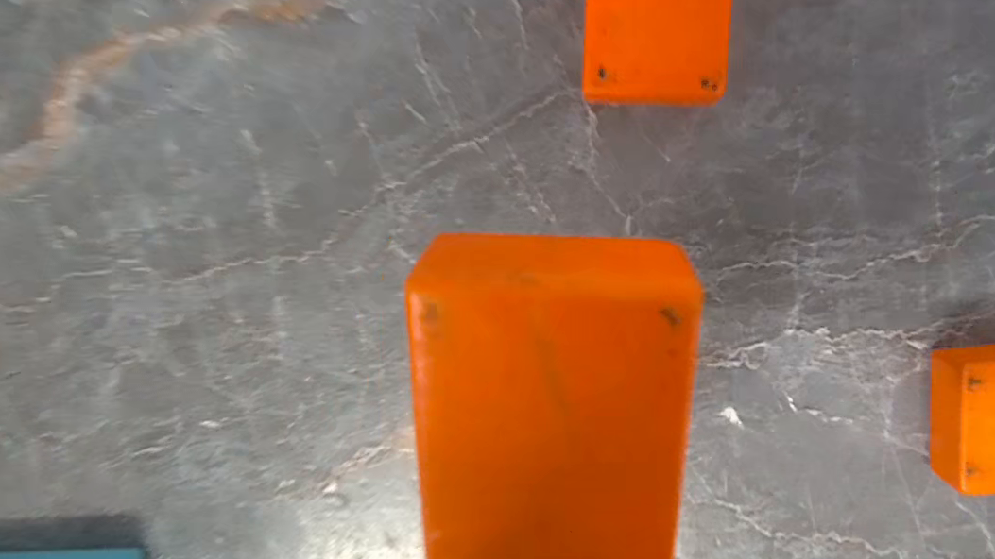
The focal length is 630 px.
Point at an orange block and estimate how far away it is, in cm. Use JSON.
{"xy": [546, 444], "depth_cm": 6.9}
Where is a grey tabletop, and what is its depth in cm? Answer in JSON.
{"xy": [50, 356], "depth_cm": 16.4}
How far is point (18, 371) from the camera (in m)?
0.166
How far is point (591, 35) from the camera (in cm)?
13.0
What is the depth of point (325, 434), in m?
0.164
